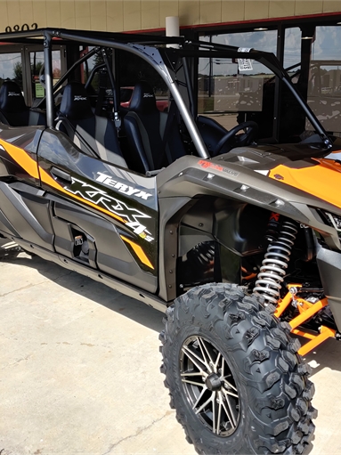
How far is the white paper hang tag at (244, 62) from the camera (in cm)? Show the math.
Edge pixels: (243, 47), (245, 71)
Actual size ≈ 15.9 cm
Apparent size = √((245 − 243)² + (71 − 47)²) = 24 px
Focal length ≈ 540 px
Depth = focal length × actual size ÷ apparent size = 540 × 15.9 ÷ 24 = 357.8 cm
